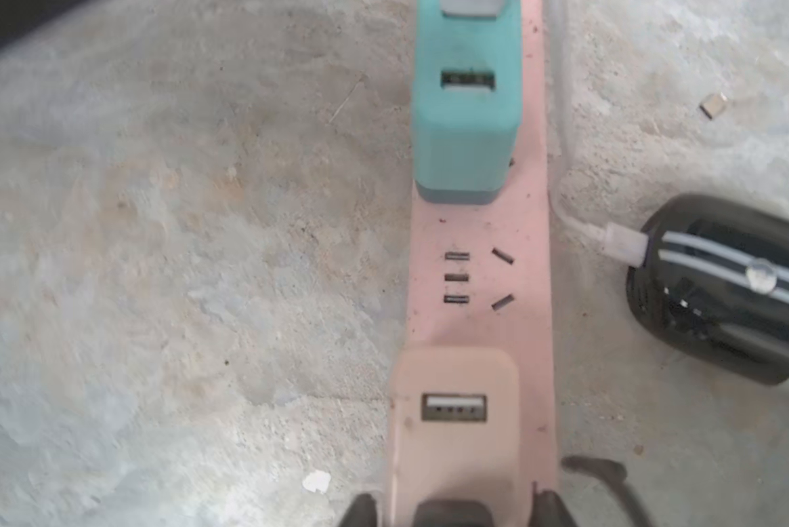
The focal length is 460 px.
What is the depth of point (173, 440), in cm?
16.1
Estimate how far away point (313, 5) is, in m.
0.199
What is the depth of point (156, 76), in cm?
18.8
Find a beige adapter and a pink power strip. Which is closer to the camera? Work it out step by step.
Beige adapter: at (444, 457), depth ≈ 8.7 cm
Pink power strip: at (503, 231), depth ≈ 13.6 cm
Depths: 8.7 < 13.6
Closer to the camera: beige adapter
